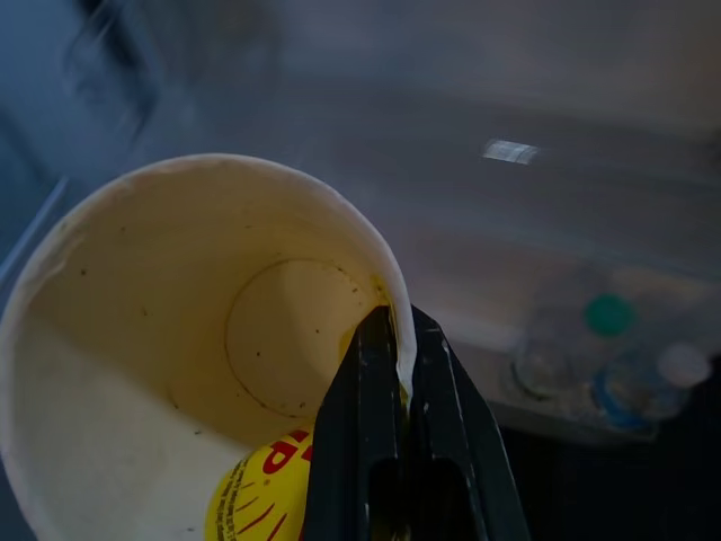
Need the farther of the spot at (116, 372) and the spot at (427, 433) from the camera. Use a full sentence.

Between the spot at (116, 372) and the spot at (427, 433), the greater distance from the camera belongs to the spot at (116, 372).

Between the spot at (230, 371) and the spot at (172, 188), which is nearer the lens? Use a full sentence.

Comparing how far the spot at (172, 188) and the spot at (230, 371) are from the camera, the nearer is the spot at (172, 188).

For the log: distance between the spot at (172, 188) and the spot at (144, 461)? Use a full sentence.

The real-world distance between the spot at (172, 188) and the spot at (144, 461) is approximately 7cm.

